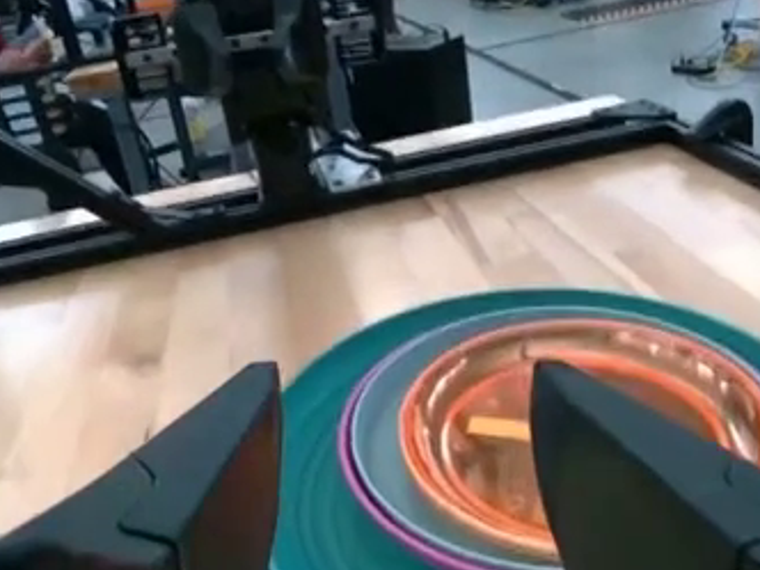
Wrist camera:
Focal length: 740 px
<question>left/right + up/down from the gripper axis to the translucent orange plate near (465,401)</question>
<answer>right 52 millimeters; down 117 millimeters</answer>
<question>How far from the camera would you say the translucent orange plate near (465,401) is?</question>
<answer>345 millimeters</answer>
